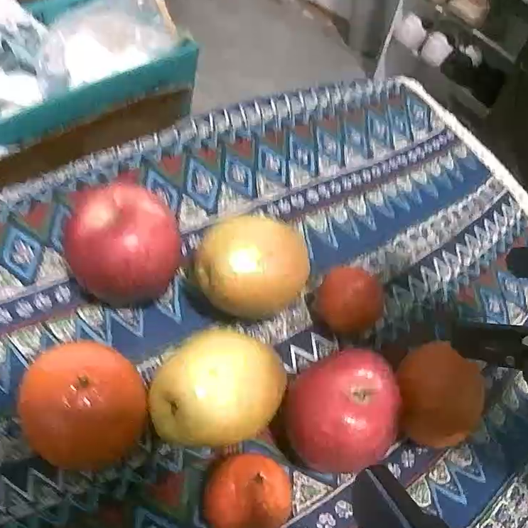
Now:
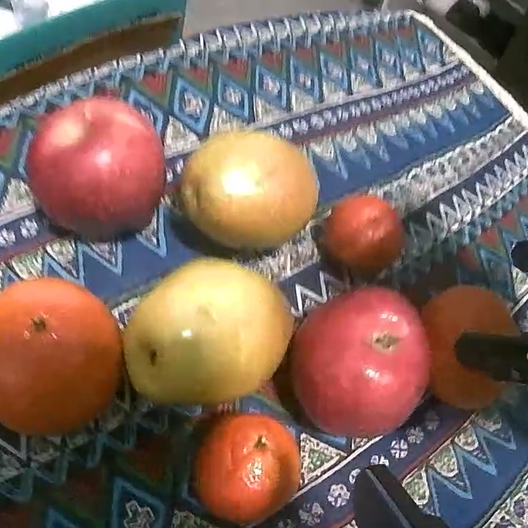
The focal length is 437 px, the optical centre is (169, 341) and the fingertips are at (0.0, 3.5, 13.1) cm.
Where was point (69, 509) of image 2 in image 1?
out of view
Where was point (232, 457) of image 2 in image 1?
[236, 488]
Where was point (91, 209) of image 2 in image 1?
[121, 285]
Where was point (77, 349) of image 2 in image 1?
[110, 402]
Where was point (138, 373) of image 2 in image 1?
[160, 422]
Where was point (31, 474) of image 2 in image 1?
[68, 503]
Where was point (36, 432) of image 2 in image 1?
[72, 468]
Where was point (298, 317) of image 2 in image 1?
[292, 374]
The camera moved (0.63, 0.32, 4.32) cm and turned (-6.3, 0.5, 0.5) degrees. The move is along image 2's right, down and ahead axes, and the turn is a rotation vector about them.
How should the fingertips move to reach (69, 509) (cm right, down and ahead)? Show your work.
In image 1: out of view, so can't triangulate
Estimated depth ≈ 18.2 cm
Right of the camera ≈ -4.4 cm
Down from the camera ≈ 7.5 cm
From the fingertips = (right, down, depth) − fingertips = (-4.4, 7.5, 18.2) − (0.0, 3.5, 13.1) = (-4.4, 4.0, 5.1) cm
Between the fingers? no
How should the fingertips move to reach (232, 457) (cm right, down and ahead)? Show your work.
In image 1: (236, 488)
Lens distortion: too large to triangulate
Estimated depth ≈ 16.2 cm
Right of the camera = (x − centre x) × depth / focal length = (232 − 169) × 16.2 / 437 = 2.3 cm
Down from the camera = (y − centre y) × depth / focal length = (457 − 341) × 16.2 / 437 = 4.3 cm
From the fingertips = (right, down, depth) − fingertips = (2.3, 4.3, 16.2) − (0.0, 3.5, 13.1) = (2.3, 0.8, 3.1) cm
Between the fingers? no
